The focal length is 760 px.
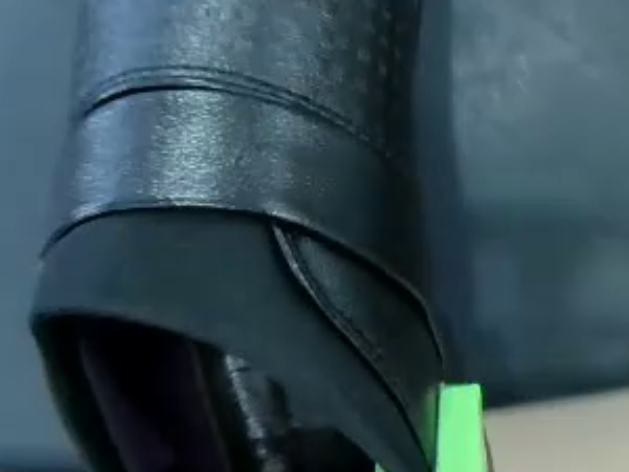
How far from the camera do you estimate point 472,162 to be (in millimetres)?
241

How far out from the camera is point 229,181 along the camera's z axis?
4.34 inches

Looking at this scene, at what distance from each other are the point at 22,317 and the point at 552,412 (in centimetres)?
21.8

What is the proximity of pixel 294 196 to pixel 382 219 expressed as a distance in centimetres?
1.7

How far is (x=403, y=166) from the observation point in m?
0.131

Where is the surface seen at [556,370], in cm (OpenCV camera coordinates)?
(7.9, 4.5, 24.0)

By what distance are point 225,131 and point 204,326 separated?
3.0 centimetres

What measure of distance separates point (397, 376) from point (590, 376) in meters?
0.148

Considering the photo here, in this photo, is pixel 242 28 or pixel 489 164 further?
pixel 489 164

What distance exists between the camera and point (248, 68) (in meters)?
0.117

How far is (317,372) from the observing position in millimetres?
105

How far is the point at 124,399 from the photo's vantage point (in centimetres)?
13.4

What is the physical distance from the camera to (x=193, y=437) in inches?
5.62

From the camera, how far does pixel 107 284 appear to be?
10.4 centimetres

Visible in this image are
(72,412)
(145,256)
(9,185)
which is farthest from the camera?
(9,185)

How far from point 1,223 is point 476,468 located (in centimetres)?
22.7

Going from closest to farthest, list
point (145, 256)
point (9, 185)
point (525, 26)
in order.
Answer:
point (145, 256) → point (525, 26) → point (9, 185)

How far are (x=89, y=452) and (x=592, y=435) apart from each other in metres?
0.230

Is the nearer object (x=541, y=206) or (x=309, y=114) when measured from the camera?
(x=309, y=114)

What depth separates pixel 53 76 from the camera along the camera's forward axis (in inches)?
10.69

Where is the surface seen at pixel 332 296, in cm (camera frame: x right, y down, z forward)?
(0.3, 0.9, 11.1)

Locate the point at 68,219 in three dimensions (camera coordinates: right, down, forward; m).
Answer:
(-0.038, -0.002, 0.114)

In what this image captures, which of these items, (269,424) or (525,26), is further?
(525,26)
